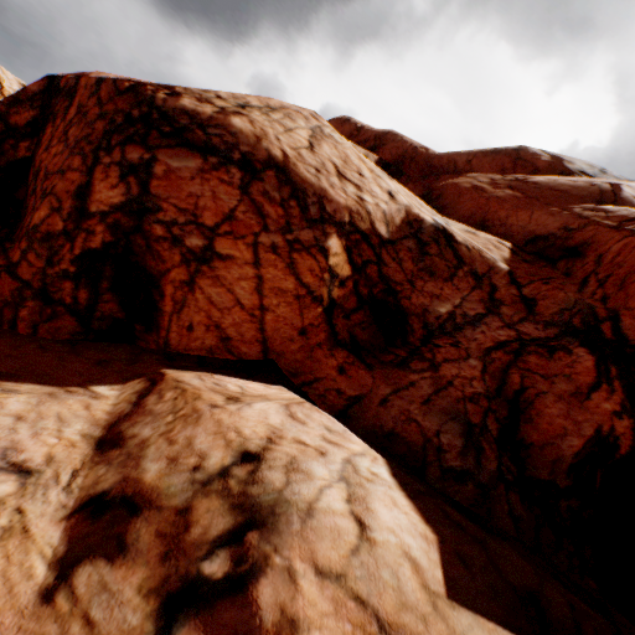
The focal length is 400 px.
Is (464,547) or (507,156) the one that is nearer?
(464,547)

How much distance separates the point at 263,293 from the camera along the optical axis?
8134 millimetres

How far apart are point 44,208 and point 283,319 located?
5.07 metres

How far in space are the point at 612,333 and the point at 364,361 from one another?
5.66 meters

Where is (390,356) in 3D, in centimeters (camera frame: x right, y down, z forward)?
(173, 93, 922)

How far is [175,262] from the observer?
8013mm

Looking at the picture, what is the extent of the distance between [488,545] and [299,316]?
17.2 feet

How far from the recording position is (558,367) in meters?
8.77

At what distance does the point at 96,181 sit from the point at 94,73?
5727mm

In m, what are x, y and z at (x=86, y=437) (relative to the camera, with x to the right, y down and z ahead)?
(-3.09, 1.62, 5.52)

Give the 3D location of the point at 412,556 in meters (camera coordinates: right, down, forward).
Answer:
(1.05, 2.63, 4.21)

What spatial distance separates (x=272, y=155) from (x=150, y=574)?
7620 millimetres

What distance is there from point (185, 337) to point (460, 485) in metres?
6.21

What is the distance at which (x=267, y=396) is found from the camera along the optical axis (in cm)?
676

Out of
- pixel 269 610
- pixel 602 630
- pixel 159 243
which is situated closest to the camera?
pixel 269 610

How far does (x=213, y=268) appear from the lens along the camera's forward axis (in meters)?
8.02

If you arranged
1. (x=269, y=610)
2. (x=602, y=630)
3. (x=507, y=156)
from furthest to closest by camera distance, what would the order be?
(x=507, y=156), (x=602, y=630), (x=269, y=610)

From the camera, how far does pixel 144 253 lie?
318 inches

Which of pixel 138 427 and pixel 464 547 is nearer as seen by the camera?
pixel 464 547

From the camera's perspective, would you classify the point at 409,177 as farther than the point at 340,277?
Yes

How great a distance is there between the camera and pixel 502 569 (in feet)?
14.6

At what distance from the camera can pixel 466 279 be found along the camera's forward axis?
9626 mm

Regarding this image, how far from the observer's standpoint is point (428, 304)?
9119 mm
